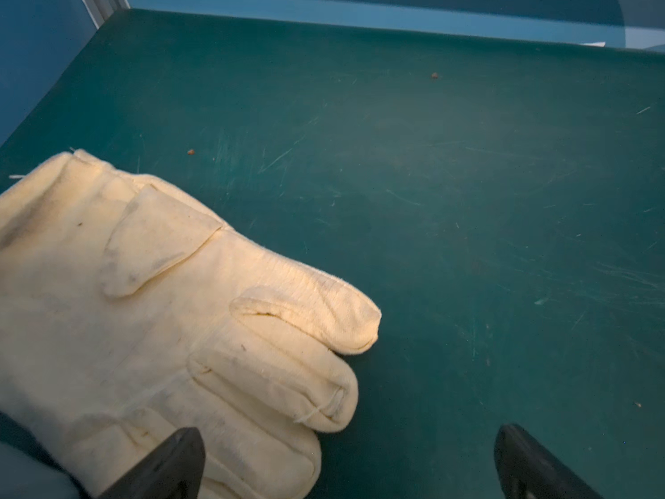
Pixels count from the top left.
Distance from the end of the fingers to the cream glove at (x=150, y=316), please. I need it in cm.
I estimate 13.4 centimeters.
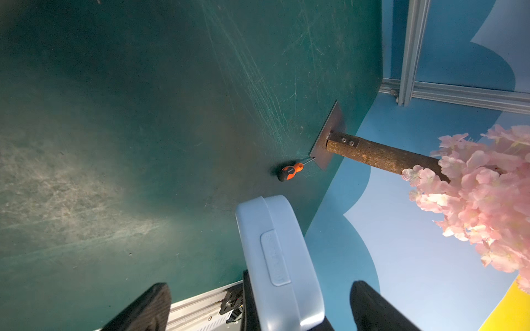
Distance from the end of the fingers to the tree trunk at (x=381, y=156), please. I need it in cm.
I estimate 42.1 centimeters.
